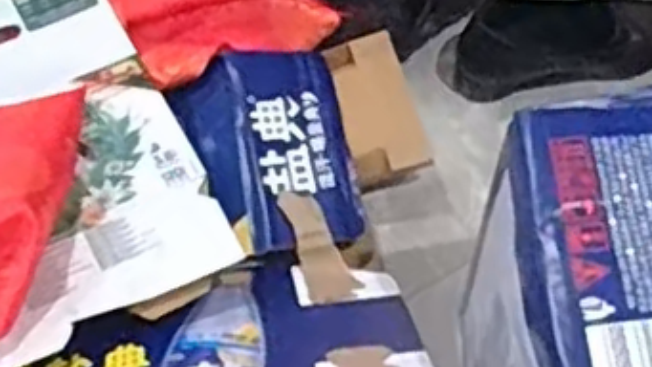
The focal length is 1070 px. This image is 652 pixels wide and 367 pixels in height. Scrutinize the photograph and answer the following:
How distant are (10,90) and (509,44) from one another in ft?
1.397

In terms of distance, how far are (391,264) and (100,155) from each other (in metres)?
0.249

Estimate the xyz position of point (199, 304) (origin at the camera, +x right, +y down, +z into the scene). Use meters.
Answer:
(-0.089, 0.085, 0.778)

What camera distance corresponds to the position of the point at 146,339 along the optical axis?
2.449ft

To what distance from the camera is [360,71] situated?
919 mm

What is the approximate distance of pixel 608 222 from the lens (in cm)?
55.9

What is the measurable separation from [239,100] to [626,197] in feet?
1.276

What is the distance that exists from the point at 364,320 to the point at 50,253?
8.84 inches

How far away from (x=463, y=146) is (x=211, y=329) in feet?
0.992

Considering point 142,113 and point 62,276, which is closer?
point 62,276

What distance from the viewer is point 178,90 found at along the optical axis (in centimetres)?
89.0

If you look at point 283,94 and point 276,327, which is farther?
point 283,94

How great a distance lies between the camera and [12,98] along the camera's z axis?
0.850m

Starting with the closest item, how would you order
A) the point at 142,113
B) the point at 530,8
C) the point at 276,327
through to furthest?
the point at 276,327, the point at 142,113, the point at 530,8

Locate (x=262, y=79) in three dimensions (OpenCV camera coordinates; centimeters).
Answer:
(-5.2, -8.6, 88.7)

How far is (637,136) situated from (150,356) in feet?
1.169

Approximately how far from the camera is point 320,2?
929 millimetres

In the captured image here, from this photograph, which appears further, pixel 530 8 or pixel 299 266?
pixel 530 8

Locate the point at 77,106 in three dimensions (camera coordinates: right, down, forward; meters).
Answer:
(-0.192, -0.061, 0.845)

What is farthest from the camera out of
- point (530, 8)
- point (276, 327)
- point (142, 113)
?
point (530, 8)

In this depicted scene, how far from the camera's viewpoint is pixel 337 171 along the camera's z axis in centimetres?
86.6

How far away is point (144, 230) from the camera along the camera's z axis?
79.0 cm

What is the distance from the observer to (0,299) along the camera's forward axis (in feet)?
2.370
